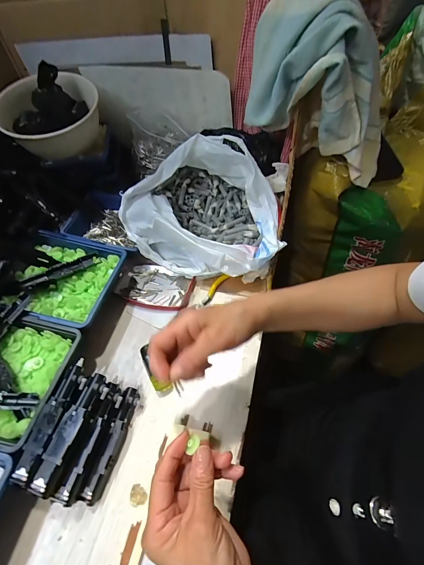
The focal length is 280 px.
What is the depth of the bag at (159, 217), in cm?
47.7
